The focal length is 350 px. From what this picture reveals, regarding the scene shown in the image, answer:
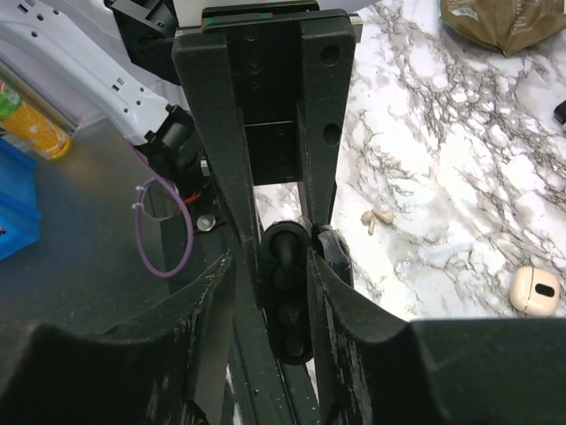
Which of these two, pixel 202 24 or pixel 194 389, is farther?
pixel 202 24

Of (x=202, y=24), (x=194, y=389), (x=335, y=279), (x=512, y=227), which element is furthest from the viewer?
(x=512, y=227)

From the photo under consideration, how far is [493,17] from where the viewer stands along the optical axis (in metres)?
0.57

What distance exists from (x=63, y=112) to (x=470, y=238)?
775mm

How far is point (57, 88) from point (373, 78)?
604 mm

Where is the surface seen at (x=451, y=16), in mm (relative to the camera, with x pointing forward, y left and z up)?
(575, -278, 331)

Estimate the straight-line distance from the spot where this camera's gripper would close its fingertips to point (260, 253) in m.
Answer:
0.01

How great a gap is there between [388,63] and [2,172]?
70.4 cm

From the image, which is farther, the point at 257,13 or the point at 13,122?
the point at 13,122

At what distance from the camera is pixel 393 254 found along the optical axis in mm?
456

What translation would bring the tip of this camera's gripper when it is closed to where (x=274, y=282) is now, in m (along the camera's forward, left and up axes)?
(0.009, -0.001, -0.012)

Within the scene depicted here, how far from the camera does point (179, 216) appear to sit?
1.842 ft

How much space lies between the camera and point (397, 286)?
17.21 inches

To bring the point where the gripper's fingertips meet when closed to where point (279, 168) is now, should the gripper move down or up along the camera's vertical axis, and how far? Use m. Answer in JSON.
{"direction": "up", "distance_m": 0.046}

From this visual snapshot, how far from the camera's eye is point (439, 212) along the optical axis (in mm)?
468

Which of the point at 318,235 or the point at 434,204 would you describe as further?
the point at 434,204

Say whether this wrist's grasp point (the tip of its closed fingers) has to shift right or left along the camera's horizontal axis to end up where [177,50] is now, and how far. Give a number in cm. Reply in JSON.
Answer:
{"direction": "left", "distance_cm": 3.4}

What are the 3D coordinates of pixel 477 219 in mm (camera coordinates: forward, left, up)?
(451, -251, -6)

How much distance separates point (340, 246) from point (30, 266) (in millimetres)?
644

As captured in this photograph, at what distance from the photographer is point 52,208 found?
0.64 metres

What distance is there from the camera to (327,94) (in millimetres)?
145

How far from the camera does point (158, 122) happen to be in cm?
44.5

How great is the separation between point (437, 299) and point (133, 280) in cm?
42.9

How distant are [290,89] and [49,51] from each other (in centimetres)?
34.3

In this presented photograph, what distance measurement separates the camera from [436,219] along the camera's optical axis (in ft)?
1.52

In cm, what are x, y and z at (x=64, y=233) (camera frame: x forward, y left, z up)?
(60.3, 38.8, -3.3)

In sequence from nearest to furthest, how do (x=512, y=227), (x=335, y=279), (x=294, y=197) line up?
(x=335, y=279)
(x=512, y=227)
(x=294, y=197)
